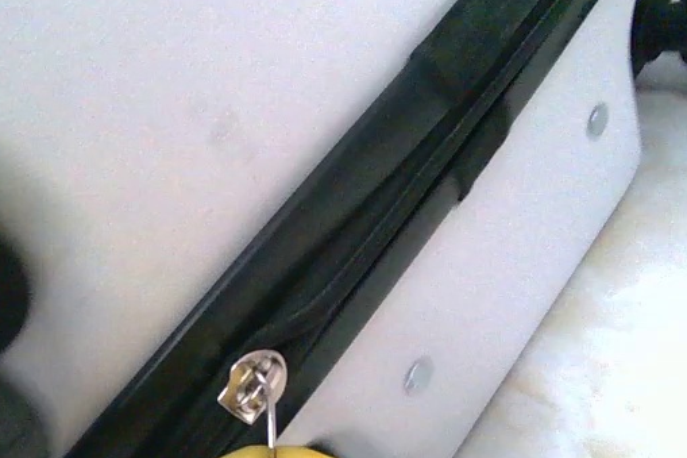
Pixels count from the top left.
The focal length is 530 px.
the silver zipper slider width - 13 millimeters.
